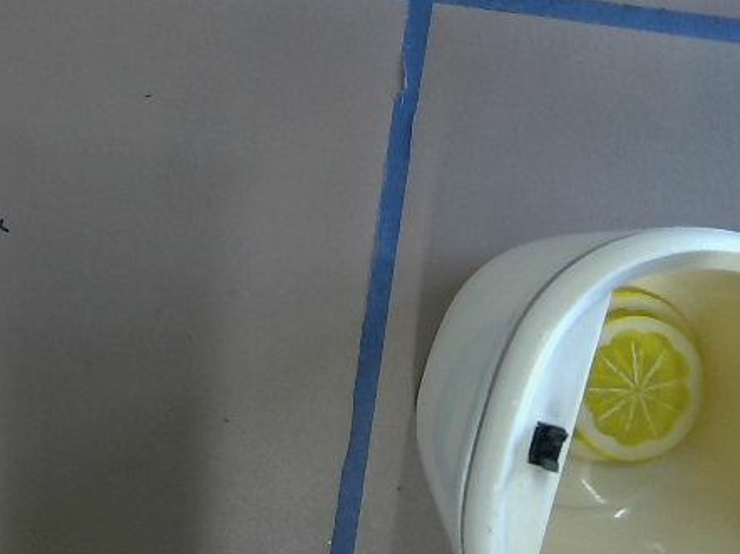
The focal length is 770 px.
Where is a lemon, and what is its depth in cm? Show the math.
Pixel: (645, 382)
Opposite edges: (626, 460), (663, 319)
Size in the image = √((663 - 626)² + (460 - 319)²) = 146 px
Real size ≈ 6.3 cm
Depth = focal length · real size / size in the image = 770 · 6.3 / 146 = 33.2 cm
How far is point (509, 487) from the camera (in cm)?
20.6
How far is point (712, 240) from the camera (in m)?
0.202
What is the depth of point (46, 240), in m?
0.337
